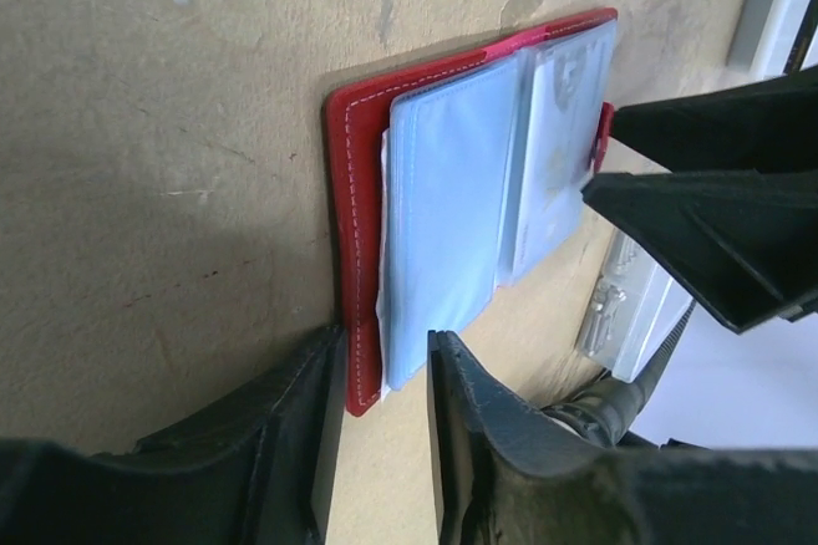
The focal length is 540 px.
aligned with the red card holder at pixel (359,102) within 4 cm?
Nope
Advance the TCP 1 cm along its approach direction: would it remain short of the red card holder at pixel (359,102)?
Yep
